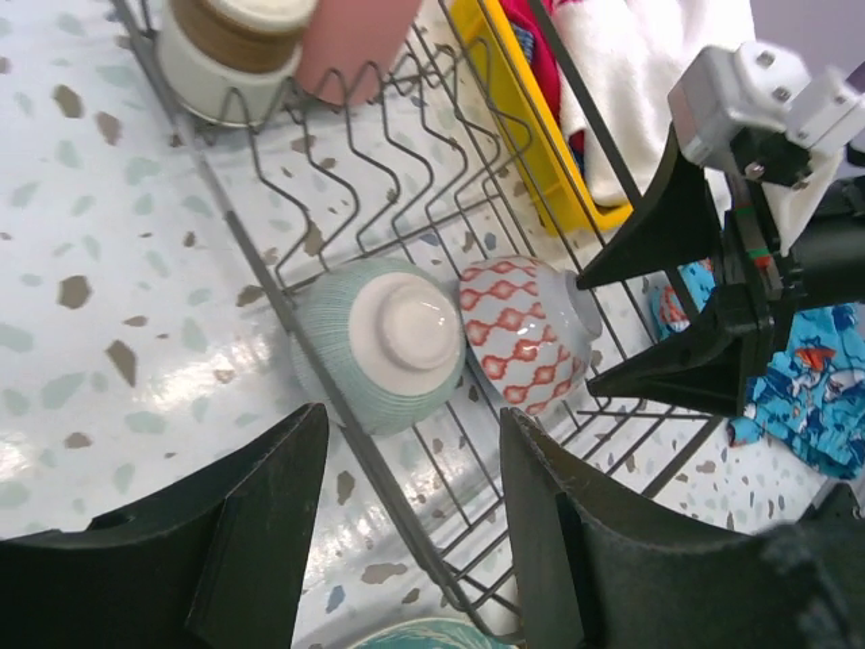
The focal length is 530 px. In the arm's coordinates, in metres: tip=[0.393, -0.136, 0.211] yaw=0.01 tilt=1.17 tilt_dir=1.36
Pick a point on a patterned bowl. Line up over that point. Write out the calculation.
Patterned bowl: at (533, 325)
Going straight down, the gripper lands at: (271, 447)
Error right in the image ≈ 0.132 m
Error up in the image ≈ 0.073 m
Image right, in the arm's axes = (cos(yaw), sin(yaw)) = (cos(0.01), sin(0.01)) = (1.000, 0.010)
Image up, in the arm's axes = (-sin(yaw), cos(yaw)) = (-0.010, 1.000)
Move = error right · image right + error up · image up = 0.132 · (1.000, 0.010) + 0.073 · (-0.010, 1.000) = (0.131, 0.074) m
Target = tip + move = (0.393, -0.136) + (0.131, 0.074) = (0.524, -0.062) m
Length of the move = √(0.131² + 0.074²) = 0.150 m
Already lined up (within 0.02 m)? 0.150 ≥ 0.02, so no
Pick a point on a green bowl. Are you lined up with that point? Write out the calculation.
Green bowl: at (385, 413)
Going straight down, the gripper lands at: (271, 447)
Error right in the image ≈ 0.050 m
Error up in the image ≈ 0.018 m
Image right, in the arm's axes = (cos(yaw), sin(yaw)) = (cos(0.01), sin(0.01)) = (1.000, 0.010)
Image up, in the arm's axes = (-sin(yaw), cos(yaw)) = (-0.010, 1.000)
Move = error right · image right + error up · image up = 0.050 · (1.000, 0.010) + 0.018 · (-0.010, 1.000) = (0.050, 0.018) m
Target = tip + move = (0.393, -0.136) + (0.050, 0.018) = (0.443, -0.118) m
Length of the move = √(0.050² + 0.018²) = 0.053 m
Lined up (within 0.02 m)? 0.053 ≥ 0.02, so no
